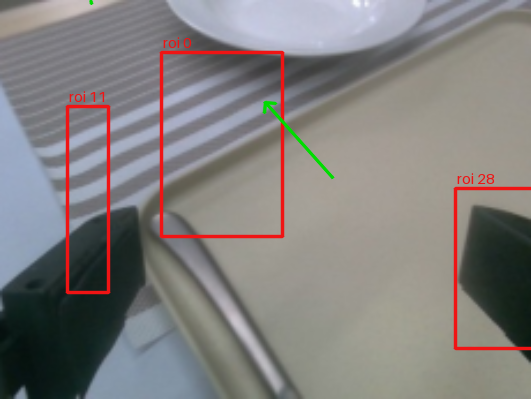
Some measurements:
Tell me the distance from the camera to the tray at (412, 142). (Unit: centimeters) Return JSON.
{"result_cm": 23.2}
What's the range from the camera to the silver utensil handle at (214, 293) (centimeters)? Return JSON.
{"result_cm": 17.4}
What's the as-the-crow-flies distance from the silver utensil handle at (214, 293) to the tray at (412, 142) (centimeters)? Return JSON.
{"result_cm": 15.6}
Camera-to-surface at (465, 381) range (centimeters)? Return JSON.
{"result_cm": 15.6}
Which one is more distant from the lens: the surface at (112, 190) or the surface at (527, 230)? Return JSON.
{"result": "surface at (112, 190)"}
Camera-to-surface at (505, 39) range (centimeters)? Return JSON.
{"result_cm": 30.3}
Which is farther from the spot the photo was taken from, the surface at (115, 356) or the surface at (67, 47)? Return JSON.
{"result": "surface at (67, 47)"}
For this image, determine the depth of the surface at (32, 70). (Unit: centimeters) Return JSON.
{"result_cm": 27.6}
